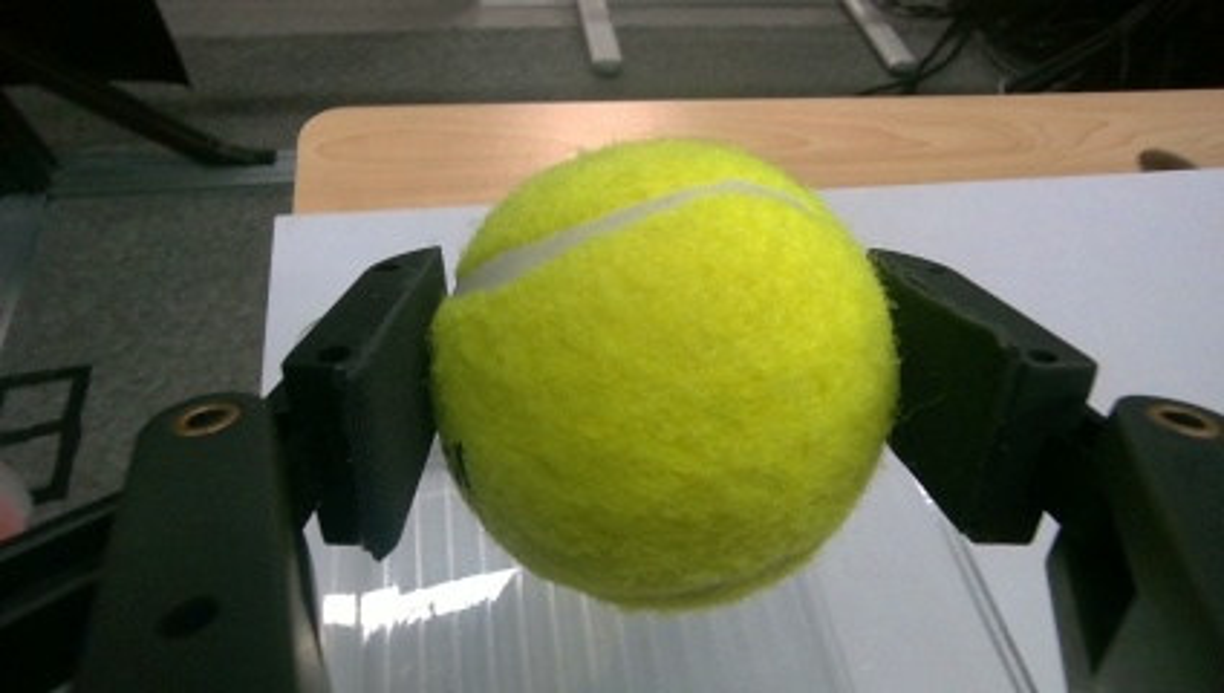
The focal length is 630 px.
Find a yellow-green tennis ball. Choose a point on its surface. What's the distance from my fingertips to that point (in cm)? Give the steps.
Where the fingertips would meet: pixel (639, 319), depth ≈ 10.8 cm
Yellow-green tennis ball: pixel (665, 353), depth ≈ 7.5 cm
Ahead = object depth - fingertip depth = 7.5 - 10.8 = -3.3 cm
Right of the fingertips ≈ 0.2 cm
Down from the fingertips ≈ 0.5 cm
Total distance = √(ahead² + right² + down²) = √((-3.3)² + 0.2² + 0.5²) = 3.3 cm
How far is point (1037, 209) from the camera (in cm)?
34.7
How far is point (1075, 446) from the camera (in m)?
0.074
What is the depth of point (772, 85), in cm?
153.2
